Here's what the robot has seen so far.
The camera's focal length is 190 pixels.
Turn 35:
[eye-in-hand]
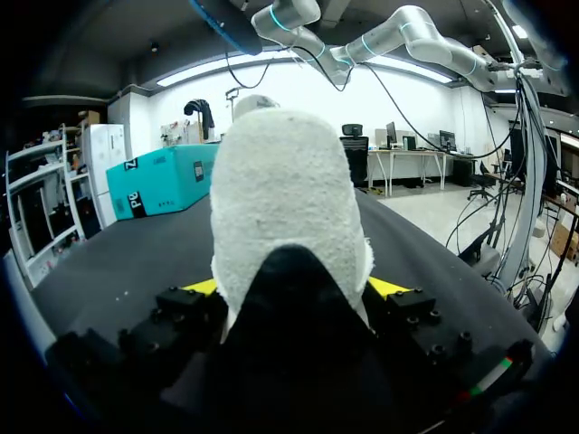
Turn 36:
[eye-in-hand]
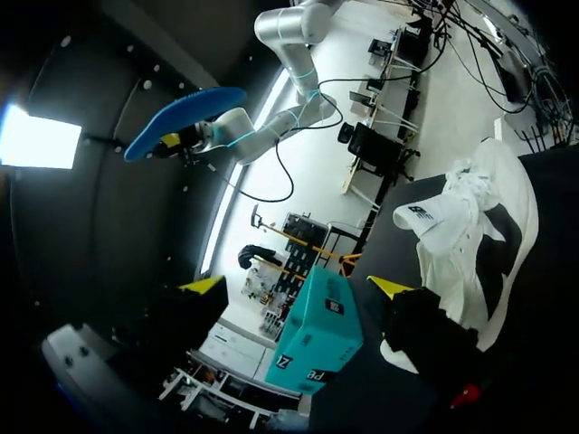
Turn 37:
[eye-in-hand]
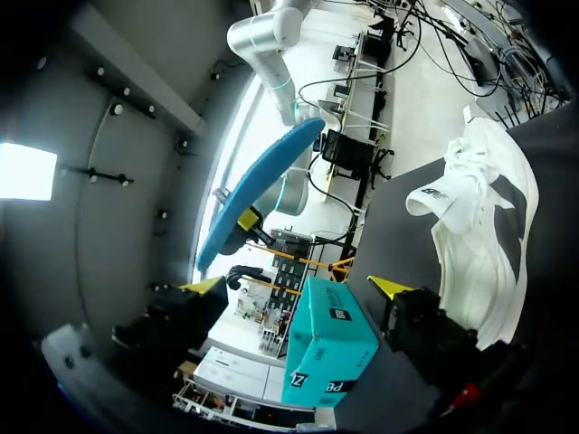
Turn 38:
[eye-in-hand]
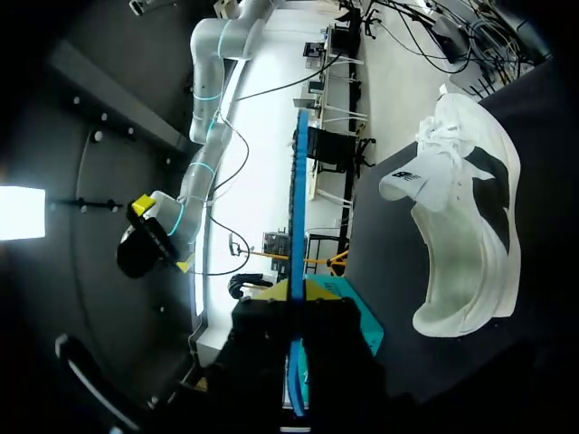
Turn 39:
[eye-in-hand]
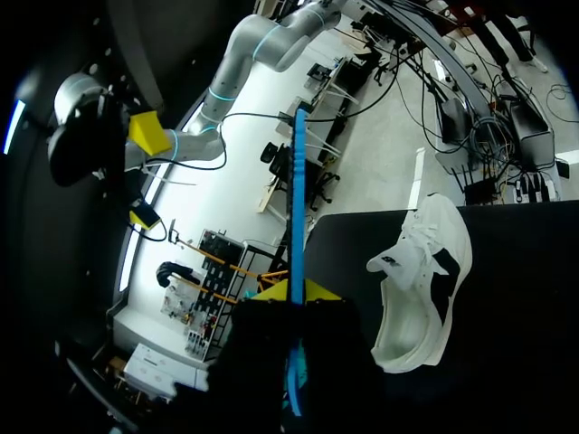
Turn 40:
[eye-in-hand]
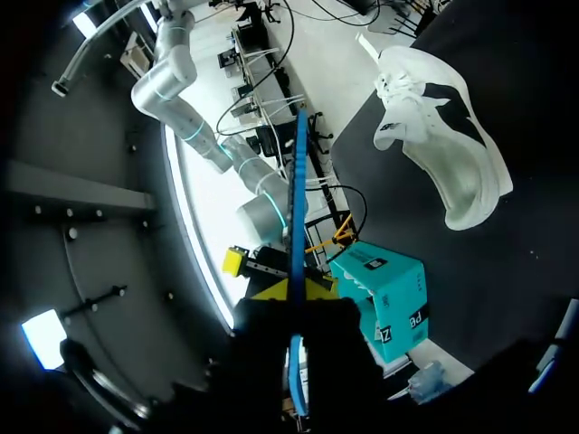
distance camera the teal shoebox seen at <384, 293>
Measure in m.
Relative to the camera, the teal shoebox seen at <384, 293> sits at a depth of 0.36 metres.
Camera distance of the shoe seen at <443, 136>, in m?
Looking through the camera, the shoe seen at <443, 136> is about 0.15 metres away.
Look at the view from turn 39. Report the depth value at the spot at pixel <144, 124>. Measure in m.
The depth of the spot at pixel <144, 124> is 0.10 metres.
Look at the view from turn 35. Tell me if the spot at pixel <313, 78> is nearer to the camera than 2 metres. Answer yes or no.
no
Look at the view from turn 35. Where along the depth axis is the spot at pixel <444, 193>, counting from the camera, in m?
Measured from the camera, the spot at pixel <444, 193> is 2.61 metres away.
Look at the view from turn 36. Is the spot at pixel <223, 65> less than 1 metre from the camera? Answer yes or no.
no
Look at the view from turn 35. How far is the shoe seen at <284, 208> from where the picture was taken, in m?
Seen from the camera, the shoe seen at <284, 208> lies at a depth of 0.05 metres.
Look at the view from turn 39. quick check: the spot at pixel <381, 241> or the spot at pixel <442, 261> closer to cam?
Measured from the camera, the closer of the spot at pixel <381, 241> and the spot at pixel <442, 261> is the spot at pixel <442, 261>.
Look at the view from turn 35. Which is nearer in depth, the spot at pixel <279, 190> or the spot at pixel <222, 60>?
Looking at the spot at pixel <279, 190> and the spot at pixel <222, 60>, what sits nearer the lens is the spot at pixel <279, 190>.
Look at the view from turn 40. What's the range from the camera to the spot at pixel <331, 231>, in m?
Along the camera's viewing axis, the spot at pixel <331, 231> is 3.31 metres out.
